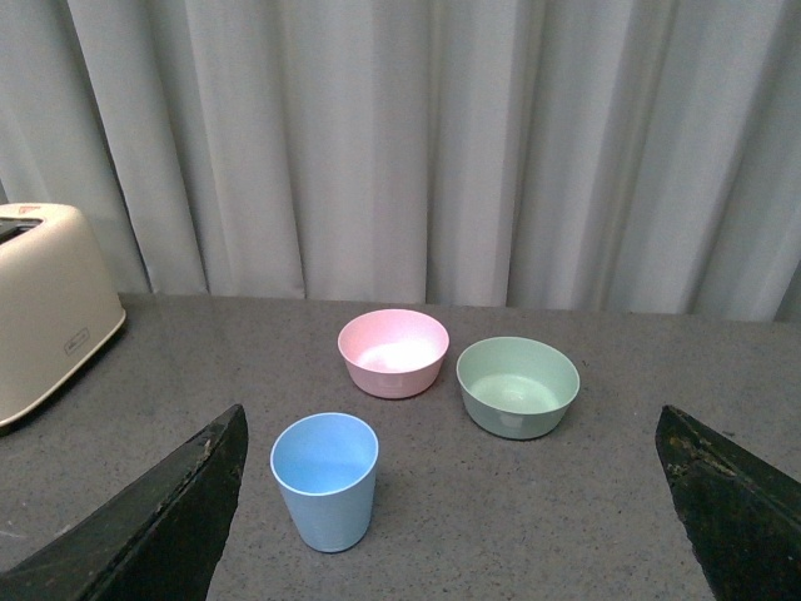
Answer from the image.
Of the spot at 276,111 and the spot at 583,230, the spot at 583,230 is lower.
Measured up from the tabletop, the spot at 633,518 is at 0.0 cm.
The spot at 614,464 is 0.0 cm above the tabletop.
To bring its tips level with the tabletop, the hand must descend 28.0 cm.
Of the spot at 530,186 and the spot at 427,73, the spot at 427,73 is higher.
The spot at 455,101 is 26.3 cm above the tabletop.
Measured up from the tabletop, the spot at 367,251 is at 7.7 cm.
